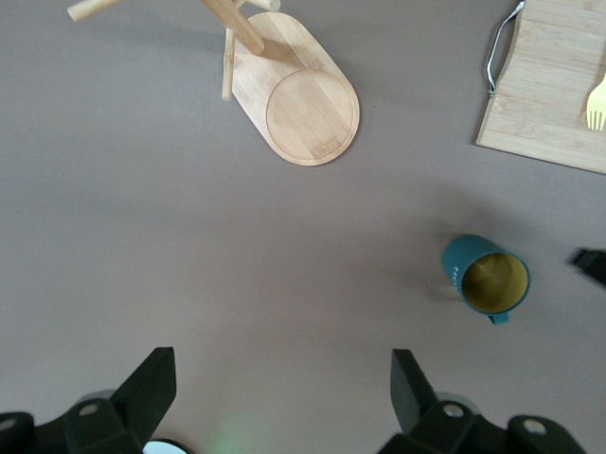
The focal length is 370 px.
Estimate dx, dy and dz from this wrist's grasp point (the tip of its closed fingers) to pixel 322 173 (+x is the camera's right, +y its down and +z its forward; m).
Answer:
(0.034, -0.145, 0.363)

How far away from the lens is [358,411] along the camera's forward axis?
1.972 ft

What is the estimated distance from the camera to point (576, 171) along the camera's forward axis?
0.491m

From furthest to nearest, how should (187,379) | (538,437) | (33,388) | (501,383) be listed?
(33,388) > (187,379) > (501,383) > (538,437)

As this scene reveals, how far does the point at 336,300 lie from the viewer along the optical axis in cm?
56.5

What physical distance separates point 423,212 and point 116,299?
0.509 m

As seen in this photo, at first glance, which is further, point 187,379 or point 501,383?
point 187,379

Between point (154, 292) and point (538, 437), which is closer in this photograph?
point (538, 437)

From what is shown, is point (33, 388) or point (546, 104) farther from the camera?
point (33, 388)

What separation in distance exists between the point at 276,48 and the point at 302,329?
0.412m

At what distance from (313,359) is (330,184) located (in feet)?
0.924

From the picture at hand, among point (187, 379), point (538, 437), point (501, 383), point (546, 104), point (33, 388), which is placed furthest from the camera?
point (33, 388)

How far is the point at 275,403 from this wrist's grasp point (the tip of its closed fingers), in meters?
0.506

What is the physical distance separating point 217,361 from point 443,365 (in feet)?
1.196

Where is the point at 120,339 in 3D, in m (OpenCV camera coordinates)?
(-0.316, 0.184, 0.621)

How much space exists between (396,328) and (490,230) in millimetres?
201

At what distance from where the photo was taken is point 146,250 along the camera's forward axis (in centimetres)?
58.2

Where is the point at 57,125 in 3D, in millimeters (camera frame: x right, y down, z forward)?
(-379, -162, 555)

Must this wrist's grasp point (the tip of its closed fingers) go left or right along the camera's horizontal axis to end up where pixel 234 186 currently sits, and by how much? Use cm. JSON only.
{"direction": "left", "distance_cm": 9.6}

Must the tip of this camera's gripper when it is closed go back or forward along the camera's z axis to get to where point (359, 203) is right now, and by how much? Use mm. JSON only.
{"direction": "forward", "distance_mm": 367}

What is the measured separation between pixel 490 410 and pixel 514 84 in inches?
19.11

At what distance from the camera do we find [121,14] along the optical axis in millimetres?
512

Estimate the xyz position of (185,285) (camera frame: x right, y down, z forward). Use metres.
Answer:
(-0.194, 0.087, 0.587)

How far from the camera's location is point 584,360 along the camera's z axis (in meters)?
0.543

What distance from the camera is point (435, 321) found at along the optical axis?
55.6 cm

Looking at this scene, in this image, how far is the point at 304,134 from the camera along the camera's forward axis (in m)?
0.509

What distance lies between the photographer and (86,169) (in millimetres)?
564
